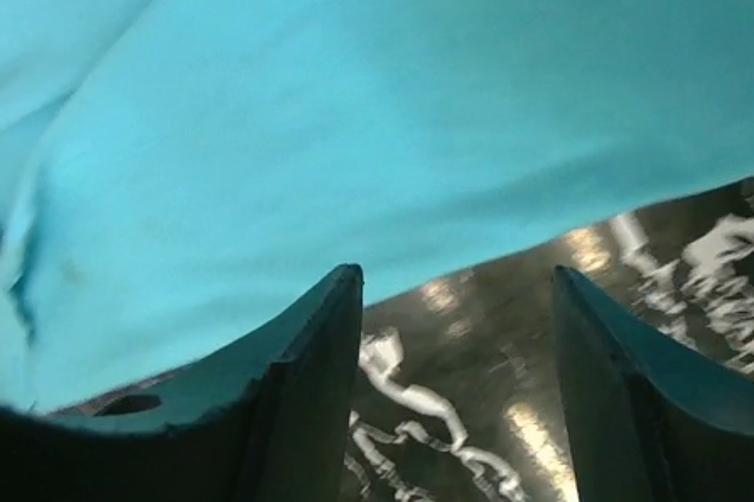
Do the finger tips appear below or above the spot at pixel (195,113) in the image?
below
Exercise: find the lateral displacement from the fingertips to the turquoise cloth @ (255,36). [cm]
6.2 left
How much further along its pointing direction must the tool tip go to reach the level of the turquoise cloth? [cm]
8.9
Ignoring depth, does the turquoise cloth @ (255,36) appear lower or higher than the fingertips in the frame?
higher
